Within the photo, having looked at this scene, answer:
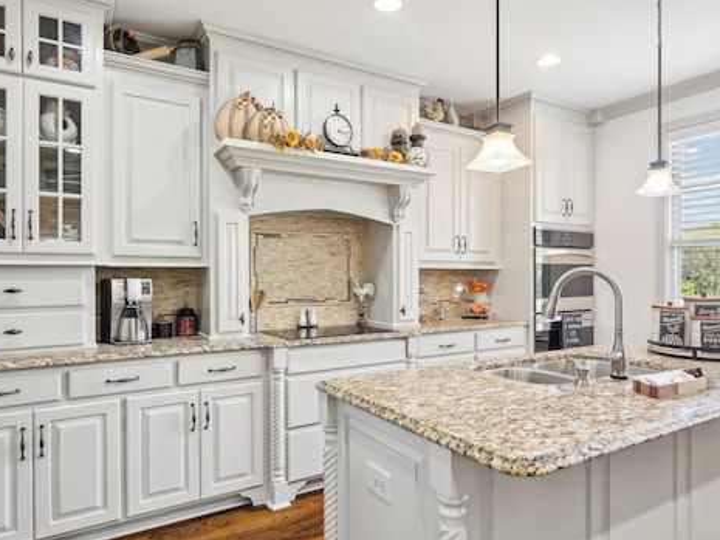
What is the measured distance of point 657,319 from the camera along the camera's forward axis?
242cm

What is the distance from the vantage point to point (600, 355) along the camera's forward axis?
238 cm

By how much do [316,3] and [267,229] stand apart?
1435 mm

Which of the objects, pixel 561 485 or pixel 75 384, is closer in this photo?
pixel 561 485

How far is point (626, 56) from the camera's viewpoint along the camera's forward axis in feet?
11.1

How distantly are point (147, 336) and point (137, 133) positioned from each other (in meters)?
1.12

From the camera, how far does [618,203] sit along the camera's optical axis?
4.32 metres

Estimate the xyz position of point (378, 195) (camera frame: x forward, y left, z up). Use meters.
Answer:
(3.66, -0.13, 0.52)

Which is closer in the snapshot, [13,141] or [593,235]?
[13,141]

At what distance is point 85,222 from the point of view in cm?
270

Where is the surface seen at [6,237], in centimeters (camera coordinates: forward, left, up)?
(251, 166, 15)

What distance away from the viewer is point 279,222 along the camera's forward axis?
3.63 meters

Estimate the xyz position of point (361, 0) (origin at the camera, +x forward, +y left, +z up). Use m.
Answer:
(2.77, -0.01, 1.41)

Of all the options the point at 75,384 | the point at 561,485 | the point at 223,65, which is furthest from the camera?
the point at 223,65

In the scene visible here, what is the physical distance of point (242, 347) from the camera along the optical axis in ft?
9.47

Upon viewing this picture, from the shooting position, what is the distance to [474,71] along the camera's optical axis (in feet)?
12.2

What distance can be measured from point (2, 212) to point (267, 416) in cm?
167

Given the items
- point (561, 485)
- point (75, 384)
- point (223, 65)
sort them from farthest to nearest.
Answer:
point (223, 65), point (75, 384), point (561, 485)

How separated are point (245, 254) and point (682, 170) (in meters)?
3.33

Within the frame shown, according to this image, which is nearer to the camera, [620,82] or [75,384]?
[75,384]

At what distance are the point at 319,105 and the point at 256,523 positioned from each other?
2.52 meters

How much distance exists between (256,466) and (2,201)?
6.09 feet

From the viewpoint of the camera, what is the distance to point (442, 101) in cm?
425
